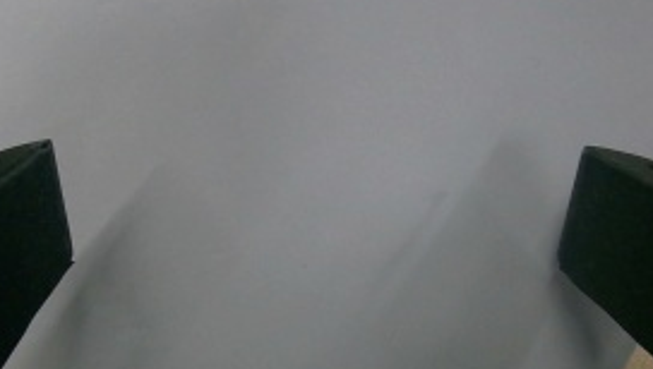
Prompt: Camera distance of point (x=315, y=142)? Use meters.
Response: around 0.117 m

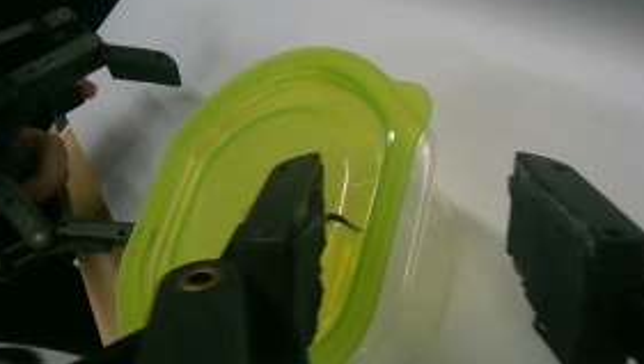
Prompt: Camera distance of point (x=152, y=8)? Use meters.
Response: around 0.419 m

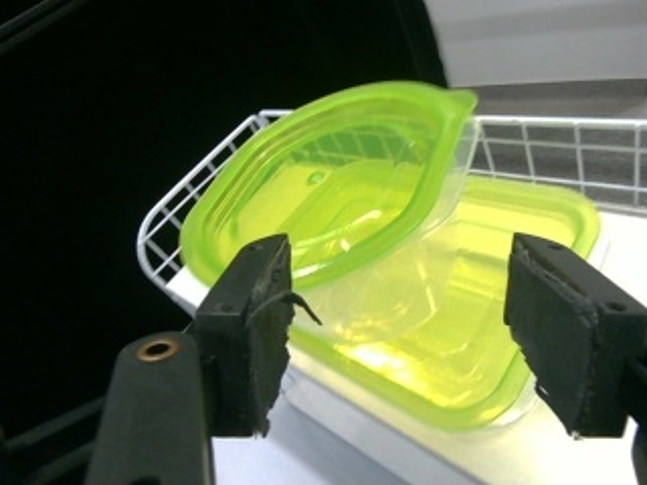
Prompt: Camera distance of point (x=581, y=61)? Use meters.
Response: around 1.488 m

